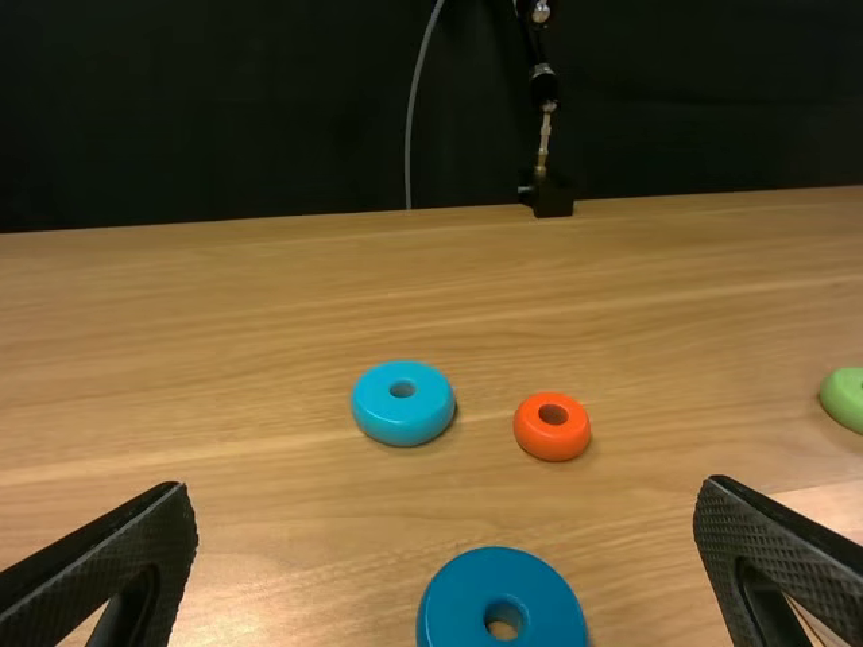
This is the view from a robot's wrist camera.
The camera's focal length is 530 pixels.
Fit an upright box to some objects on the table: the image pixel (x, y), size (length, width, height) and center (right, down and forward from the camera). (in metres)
1. orange ring: [546, 425]; [0.041, 0.034, 0.020]; [0.066, 0.062, 0.298] m
2. blue ring: [398, 403]; [0.056, 0.055, 0.021]; [-0.016, 0.050, 0.314] m

